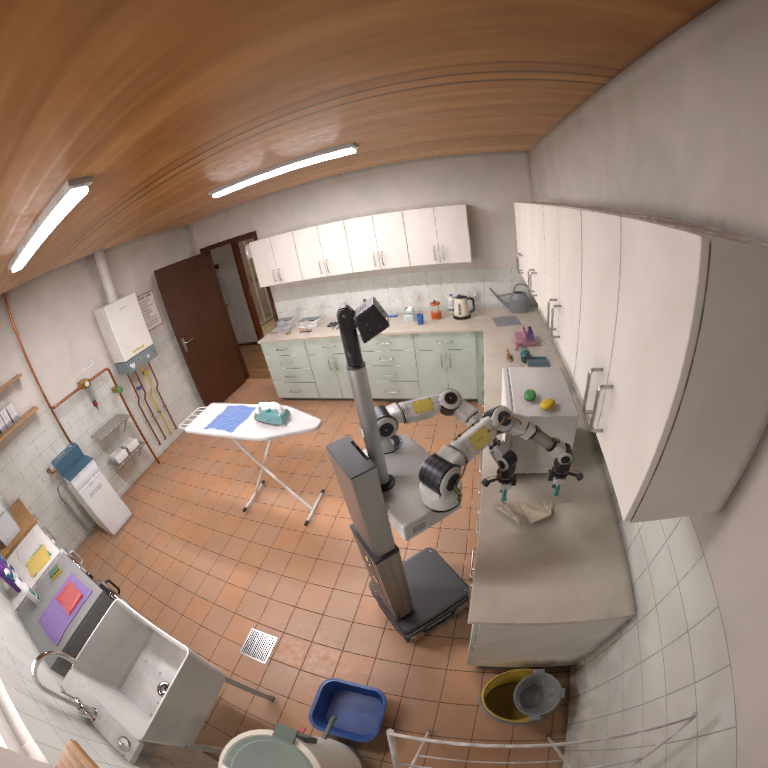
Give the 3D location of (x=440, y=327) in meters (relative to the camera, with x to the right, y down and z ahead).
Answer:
(0.535, -0.535, 3.135)

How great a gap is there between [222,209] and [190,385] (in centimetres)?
233.4

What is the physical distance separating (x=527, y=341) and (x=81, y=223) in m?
3.257

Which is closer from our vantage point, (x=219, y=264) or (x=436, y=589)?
(x=436, y=589)

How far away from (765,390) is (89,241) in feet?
11.919

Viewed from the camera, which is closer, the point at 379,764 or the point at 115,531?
the point at 379,764

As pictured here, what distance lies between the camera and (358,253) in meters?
3.210

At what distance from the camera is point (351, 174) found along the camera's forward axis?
3.039 metres

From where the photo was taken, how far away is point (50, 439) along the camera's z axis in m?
2.079

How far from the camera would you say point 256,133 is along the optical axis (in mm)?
1130

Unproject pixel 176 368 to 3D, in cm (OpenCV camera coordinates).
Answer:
(-267.9, -20.0, 379.0)

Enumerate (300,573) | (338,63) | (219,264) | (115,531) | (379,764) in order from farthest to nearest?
(219,264), (115,531), (300,573), (379,764), (338,63)

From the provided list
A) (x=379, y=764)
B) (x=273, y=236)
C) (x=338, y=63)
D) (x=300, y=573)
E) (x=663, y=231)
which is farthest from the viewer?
(x=273, y=236)

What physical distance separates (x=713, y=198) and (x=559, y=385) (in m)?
1.067

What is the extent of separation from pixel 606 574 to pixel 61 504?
13.793 ft

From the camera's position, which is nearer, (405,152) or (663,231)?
(663,231)

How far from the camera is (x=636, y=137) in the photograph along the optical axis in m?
0.668

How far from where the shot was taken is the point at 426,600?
152.4 centimetres

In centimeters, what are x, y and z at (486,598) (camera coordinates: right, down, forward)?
(35.0, 73.2, 95.4)

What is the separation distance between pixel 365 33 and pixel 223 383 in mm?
4570

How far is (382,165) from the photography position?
2.922 meters

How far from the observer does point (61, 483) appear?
203.7 cm

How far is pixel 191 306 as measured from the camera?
148.58 inches
